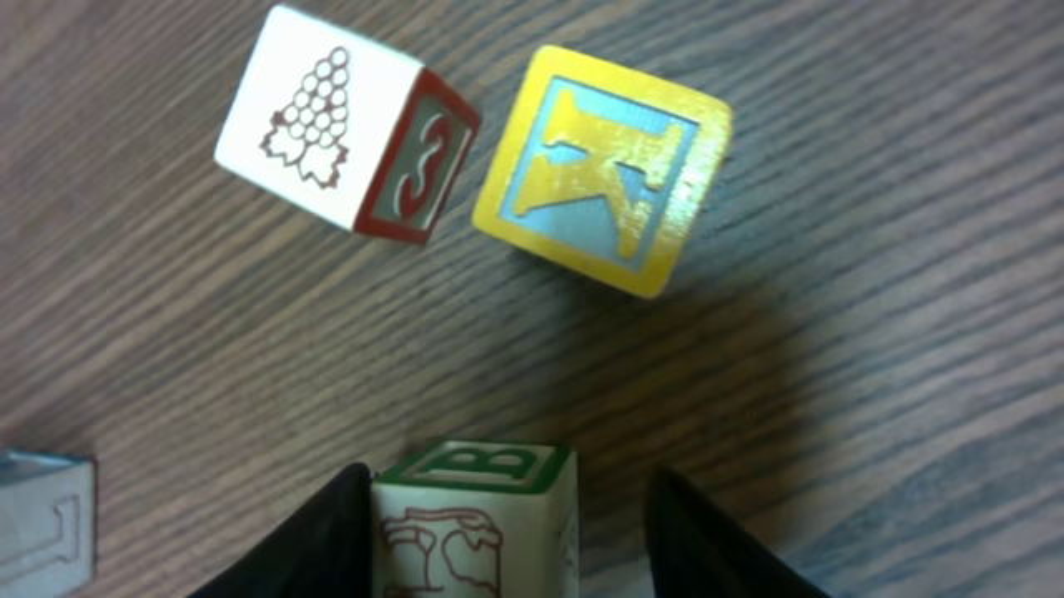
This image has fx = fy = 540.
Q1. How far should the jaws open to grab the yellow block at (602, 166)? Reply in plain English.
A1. roughly 30 mm

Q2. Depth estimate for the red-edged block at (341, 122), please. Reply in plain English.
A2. It's roughly 88 mm from the lens.

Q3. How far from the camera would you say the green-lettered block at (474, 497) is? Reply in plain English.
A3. It's 82 mm away.

